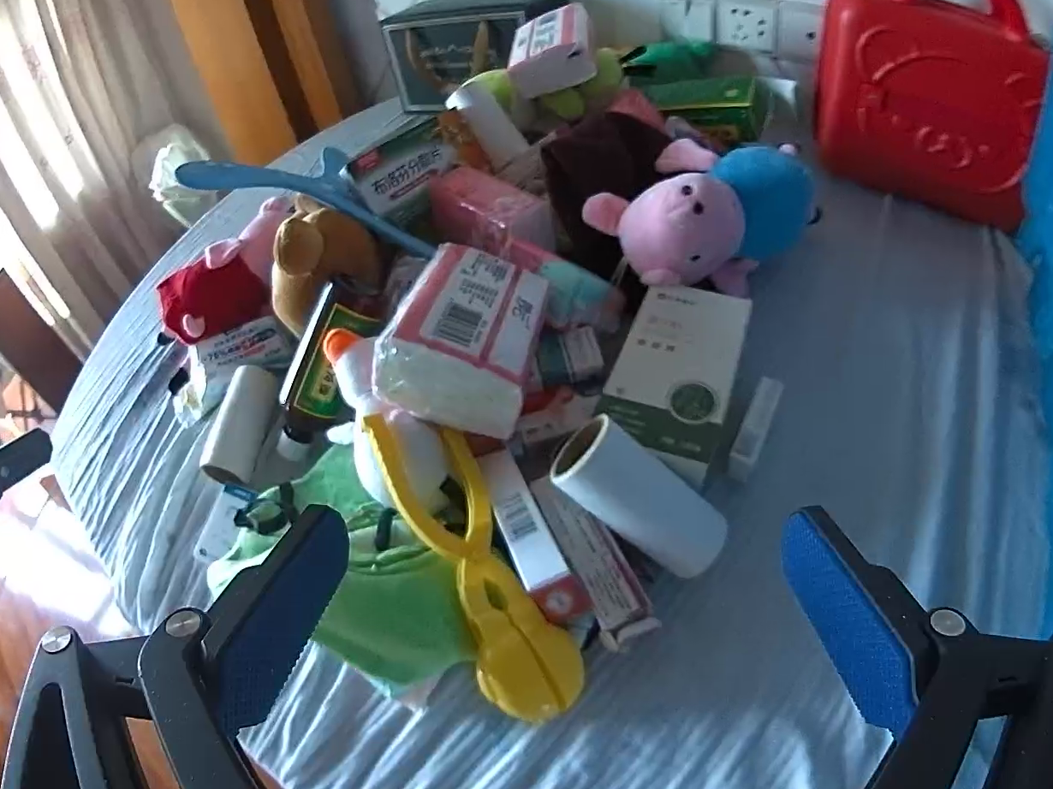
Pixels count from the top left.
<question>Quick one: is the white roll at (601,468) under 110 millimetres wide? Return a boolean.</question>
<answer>True</answer>
